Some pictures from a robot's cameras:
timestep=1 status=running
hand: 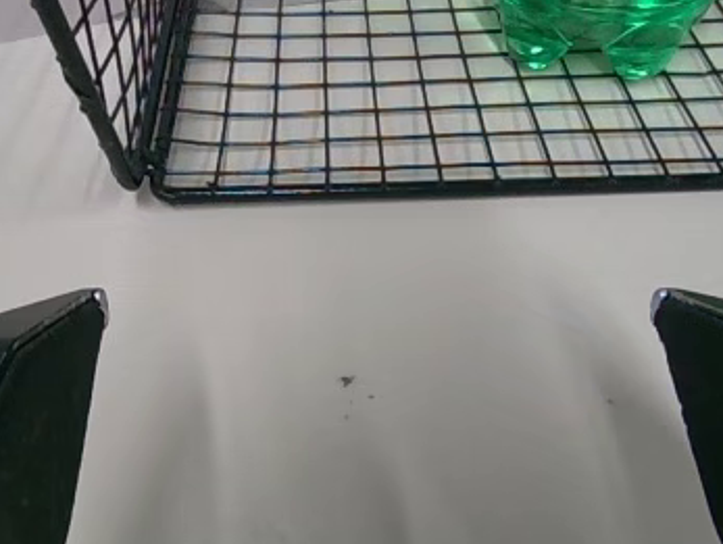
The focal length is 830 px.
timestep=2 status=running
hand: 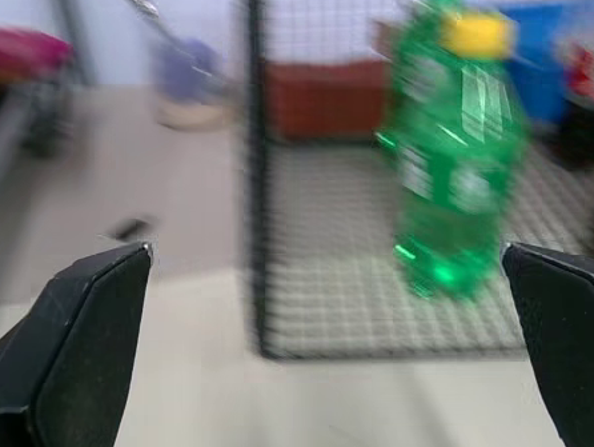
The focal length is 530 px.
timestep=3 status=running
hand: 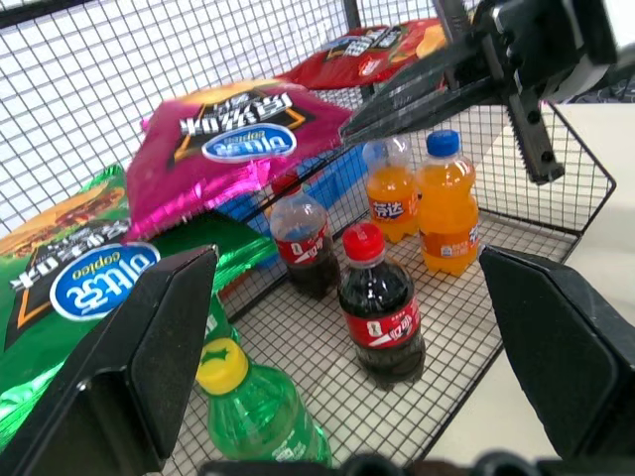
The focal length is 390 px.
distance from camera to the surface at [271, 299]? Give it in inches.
roughly 18.6 inches
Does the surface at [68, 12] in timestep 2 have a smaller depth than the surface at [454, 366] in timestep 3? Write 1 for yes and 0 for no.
0
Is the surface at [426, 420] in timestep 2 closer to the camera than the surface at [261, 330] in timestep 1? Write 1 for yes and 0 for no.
0
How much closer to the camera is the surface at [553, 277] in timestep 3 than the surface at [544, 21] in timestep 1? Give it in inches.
4.9 inches
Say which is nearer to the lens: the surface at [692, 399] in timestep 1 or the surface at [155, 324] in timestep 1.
the surface at [692, 399] in timestep 1
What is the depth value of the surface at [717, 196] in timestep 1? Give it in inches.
roughly 7.5 inches
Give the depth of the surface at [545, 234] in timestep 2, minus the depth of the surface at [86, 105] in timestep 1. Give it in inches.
8.4 inches
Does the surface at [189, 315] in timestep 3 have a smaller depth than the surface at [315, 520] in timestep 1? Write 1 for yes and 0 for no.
1
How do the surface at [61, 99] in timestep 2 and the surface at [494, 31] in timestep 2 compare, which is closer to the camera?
the surface at [494, 31] in timestep 2
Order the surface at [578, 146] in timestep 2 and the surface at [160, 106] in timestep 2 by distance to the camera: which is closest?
the surface at [578, 146] in timestep 2
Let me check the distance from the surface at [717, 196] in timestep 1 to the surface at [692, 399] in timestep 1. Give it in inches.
roughly 4.2 inches
